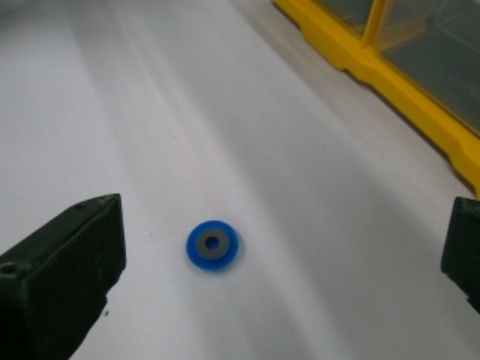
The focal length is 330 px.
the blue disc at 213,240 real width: 0.028m
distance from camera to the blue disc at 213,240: 0.184m
